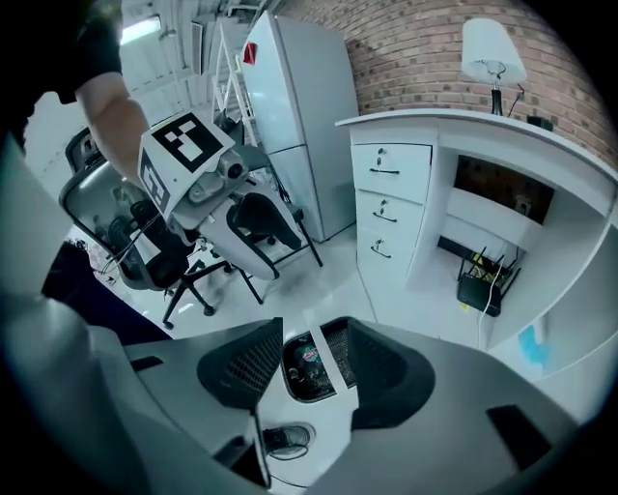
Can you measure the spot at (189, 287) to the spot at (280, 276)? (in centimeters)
About 63.8 cm apart.
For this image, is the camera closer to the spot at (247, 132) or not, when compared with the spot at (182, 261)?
Nope.
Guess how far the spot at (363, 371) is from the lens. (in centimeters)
It's 7.4 cm away.
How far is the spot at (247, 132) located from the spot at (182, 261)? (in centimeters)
Estimated: 101.7 cm.
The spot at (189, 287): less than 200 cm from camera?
Yep.
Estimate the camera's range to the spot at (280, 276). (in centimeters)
Its depth is about 91.2 cm.
